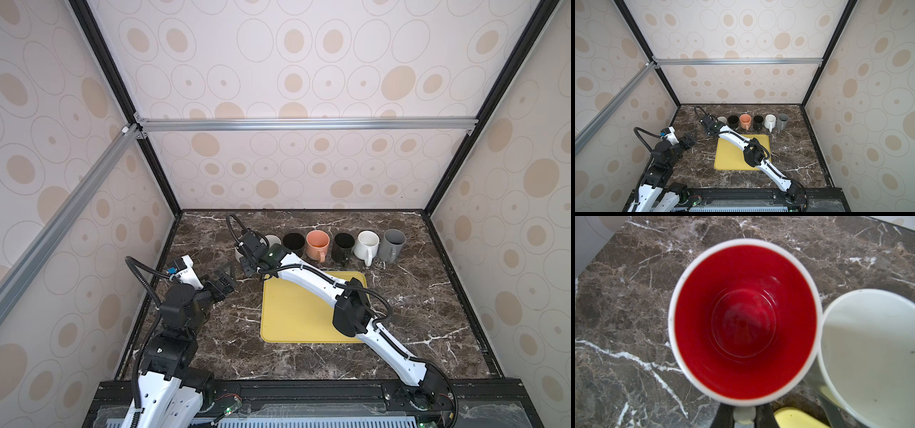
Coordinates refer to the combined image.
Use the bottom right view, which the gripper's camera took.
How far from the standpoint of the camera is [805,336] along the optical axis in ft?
0.240

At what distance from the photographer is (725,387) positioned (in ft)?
0.232

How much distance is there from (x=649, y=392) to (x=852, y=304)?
25.6 centimetres

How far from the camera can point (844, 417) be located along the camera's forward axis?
151mm

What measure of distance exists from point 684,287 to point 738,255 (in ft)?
0.120

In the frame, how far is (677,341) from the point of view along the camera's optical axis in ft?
0.210

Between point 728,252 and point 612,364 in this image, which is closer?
point 728,252

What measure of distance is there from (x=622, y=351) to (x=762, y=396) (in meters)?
0.235

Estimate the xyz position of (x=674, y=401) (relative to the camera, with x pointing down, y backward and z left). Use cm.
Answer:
(10.6, -16.6, 9.8)

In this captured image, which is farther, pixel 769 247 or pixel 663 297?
pixel 663 297

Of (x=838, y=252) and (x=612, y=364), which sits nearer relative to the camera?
(x=612, y=364)

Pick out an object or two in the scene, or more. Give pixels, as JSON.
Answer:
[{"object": "mug", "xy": [744, 322]}]

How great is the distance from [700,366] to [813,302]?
0.249ft

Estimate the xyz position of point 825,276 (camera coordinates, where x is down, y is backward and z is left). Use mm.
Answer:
(-69, -198, -135)

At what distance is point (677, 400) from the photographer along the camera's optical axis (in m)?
0.166

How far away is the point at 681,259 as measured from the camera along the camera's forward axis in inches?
8.70

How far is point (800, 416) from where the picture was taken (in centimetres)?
14.7

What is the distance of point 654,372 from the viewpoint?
0.578 feet
